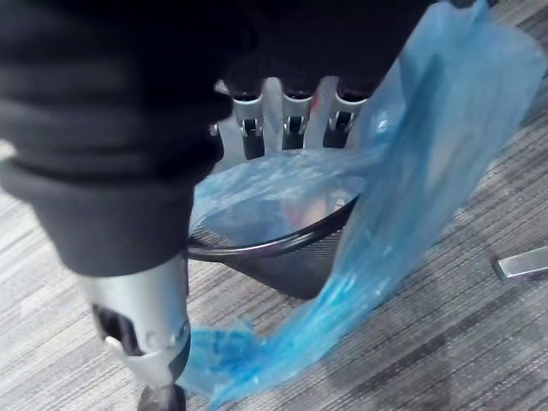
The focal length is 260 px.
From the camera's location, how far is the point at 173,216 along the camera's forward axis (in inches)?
2.43

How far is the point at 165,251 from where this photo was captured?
2.70 inches

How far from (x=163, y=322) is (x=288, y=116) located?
14.3cm

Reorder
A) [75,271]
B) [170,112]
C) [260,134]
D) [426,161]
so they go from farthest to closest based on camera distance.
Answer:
[260,134]
[426,161]
[75,271]
[170,112]

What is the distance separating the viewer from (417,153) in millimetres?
140

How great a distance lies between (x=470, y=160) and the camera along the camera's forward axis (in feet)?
0.49

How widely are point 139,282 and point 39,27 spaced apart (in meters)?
0.06

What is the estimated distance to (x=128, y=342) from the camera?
0.10 metres

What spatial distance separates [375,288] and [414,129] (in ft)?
0.29

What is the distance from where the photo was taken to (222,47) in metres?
0.05

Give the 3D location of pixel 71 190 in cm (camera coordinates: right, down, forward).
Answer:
(-3.5, -0.4, 4.7)

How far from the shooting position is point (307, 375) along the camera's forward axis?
0.33m

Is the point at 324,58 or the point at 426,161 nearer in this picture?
the point at 324,58

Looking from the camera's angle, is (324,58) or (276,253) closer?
(324,58)

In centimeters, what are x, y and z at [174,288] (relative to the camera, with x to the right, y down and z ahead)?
(-2.9, 2.3, 8.2)

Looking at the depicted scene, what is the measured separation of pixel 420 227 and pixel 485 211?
30.5 centimetres

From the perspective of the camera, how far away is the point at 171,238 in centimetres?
6.6

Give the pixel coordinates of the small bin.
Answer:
(282, 261)
